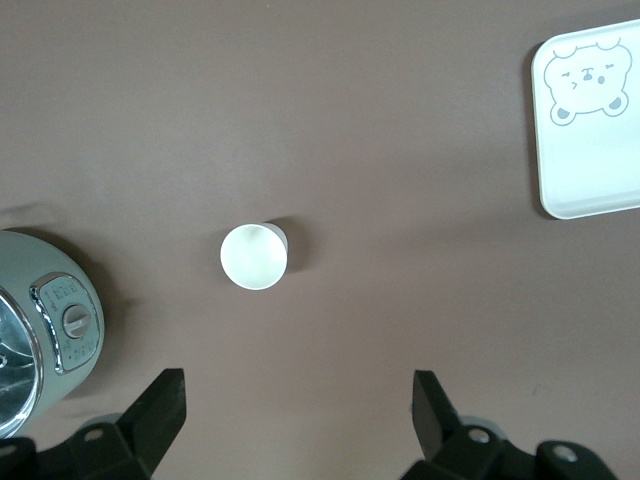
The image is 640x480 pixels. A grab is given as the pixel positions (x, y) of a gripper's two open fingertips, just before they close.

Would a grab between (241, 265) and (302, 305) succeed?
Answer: No

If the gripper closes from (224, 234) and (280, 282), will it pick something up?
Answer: Yes

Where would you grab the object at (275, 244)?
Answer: [[230, 225], [286, 276]]

